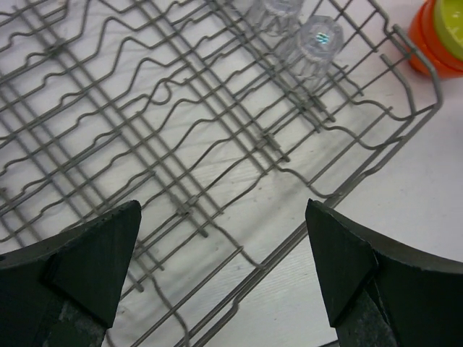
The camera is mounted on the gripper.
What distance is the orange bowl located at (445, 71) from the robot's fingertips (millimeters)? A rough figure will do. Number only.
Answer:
366
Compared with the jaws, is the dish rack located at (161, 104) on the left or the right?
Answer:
left
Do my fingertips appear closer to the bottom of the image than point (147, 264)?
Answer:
no
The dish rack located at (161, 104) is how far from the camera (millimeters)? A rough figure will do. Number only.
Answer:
326
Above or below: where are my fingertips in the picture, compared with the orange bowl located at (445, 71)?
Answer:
below
